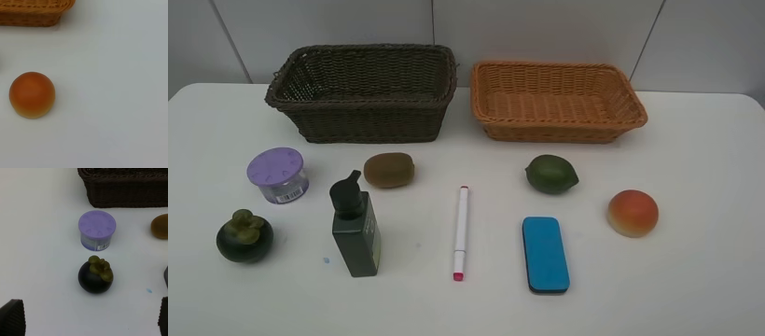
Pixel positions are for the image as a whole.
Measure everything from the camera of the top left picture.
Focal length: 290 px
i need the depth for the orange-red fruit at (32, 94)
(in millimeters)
393

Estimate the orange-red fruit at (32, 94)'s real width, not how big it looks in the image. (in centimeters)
7

